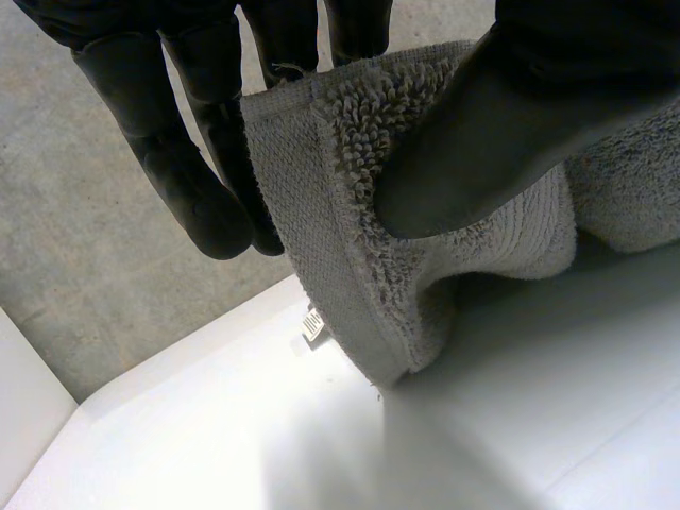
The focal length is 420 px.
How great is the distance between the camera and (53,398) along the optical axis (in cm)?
55.1

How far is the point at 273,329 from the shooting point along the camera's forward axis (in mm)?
483

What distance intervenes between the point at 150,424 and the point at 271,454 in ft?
0.66

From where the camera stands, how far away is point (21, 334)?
1.865 feet

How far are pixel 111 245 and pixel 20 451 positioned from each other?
10.57 inches

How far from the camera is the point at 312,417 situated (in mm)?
285

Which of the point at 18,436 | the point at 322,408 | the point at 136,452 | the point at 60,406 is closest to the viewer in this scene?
the point at 322,408

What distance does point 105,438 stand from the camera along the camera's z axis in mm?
427

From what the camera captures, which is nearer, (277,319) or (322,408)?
(322,408)

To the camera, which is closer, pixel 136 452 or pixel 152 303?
pixel 136 452

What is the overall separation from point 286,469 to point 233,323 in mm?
349

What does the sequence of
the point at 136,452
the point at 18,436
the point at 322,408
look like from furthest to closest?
the point at 18,436 → the point at 136,452 → the point at 322,408

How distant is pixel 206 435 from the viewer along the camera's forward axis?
0.34 metres

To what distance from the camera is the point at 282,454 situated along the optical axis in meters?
0.27

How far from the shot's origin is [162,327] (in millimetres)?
623

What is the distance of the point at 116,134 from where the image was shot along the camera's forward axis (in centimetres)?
57.6

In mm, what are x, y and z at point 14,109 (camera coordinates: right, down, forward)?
(-427, -195, 541)

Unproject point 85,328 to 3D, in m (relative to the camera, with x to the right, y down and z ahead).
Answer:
(-0.368, 0.101, 0.596)

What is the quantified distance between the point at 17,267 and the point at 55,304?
2.70 inches

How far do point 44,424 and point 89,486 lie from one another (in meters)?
0.21

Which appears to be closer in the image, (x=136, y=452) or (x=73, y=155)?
(x=136, y=452)

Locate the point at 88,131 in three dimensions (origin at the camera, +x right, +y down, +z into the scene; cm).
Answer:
(-34.6, -17.5, 56.7)

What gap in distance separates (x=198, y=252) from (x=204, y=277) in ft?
0.13
